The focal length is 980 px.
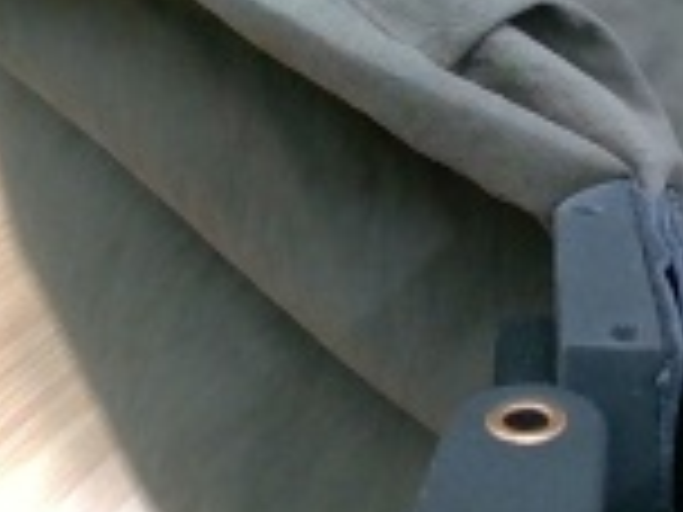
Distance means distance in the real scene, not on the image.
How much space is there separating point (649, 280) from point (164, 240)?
0.642 ft

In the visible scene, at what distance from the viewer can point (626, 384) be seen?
78 millimetres

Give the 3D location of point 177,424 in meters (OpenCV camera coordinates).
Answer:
(-0.037, 0.040, 0.247)

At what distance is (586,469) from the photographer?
6.7 cm

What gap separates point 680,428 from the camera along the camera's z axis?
84mm

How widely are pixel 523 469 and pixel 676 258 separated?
1.36 inches

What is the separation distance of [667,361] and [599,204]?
3.7 cm

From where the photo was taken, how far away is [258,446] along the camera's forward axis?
241mm

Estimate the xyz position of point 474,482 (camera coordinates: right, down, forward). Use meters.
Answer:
(0.009, 0.016, 0.068)

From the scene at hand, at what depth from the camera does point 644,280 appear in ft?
0.289

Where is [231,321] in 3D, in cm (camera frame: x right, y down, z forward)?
(-2.6, 1.6, 25.7)

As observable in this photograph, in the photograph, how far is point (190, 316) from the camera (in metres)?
0.259

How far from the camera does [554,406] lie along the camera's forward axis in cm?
7.4

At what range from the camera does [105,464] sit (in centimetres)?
24.5

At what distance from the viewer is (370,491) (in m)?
0.233
